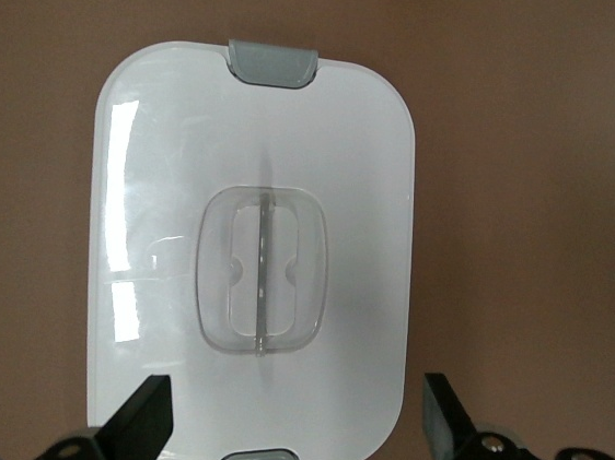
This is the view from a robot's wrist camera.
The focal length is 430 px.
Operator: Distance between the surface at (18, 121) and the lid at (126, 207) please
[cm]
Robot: 8.8
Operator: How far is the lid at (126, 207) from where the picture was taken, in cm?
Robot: 29.4
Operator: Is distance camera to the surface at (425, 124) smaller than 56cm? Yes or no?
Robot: Yes
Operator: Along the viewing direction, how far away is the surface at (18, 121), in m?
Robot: 0.285
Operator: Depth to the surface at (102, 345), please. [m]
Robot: 0.294
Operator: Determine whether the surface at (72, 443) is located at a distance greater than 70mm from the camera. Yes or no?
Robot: Yes
